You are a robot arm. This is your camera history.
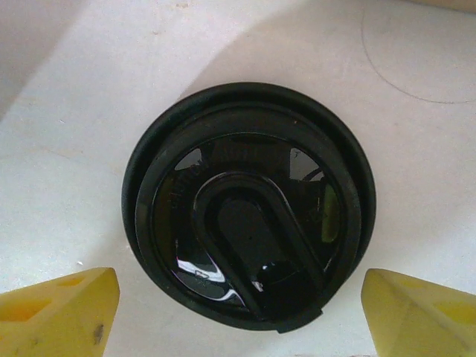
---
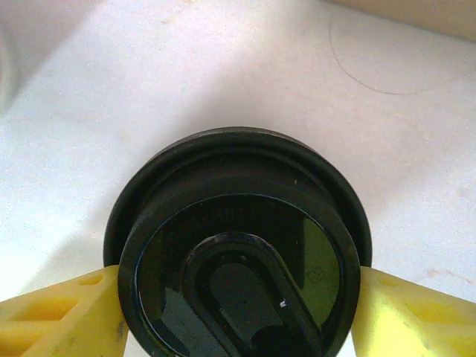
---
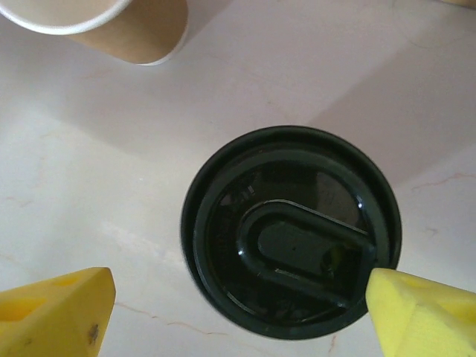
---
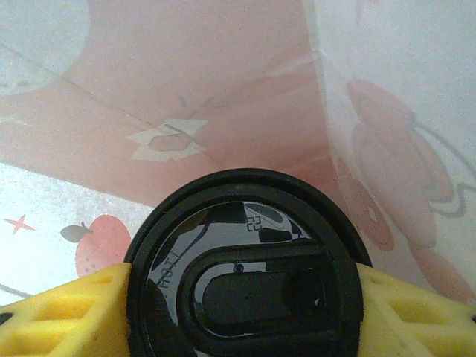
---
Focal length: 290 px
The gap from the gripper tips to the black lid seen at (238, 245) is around 1.2 centimetres.
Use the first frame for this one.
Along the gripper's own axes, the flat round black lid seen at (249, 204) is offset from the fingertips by 0.3 centimetres to the right, 2.5 centimetres up and 0.7 centimetres forward.
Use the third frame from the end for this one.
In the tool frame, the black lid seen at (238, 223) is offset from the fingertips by 0.1 centimetres to the left, 2.6 centimetres up and 0.3 centimetres back.
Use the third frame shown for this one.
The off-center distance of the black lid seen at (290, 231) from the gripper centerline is 2.0 centimetres to the right.
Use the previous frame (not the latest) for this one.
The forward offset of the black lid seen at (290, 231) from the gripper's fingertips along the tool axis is 2.5 centimetres.
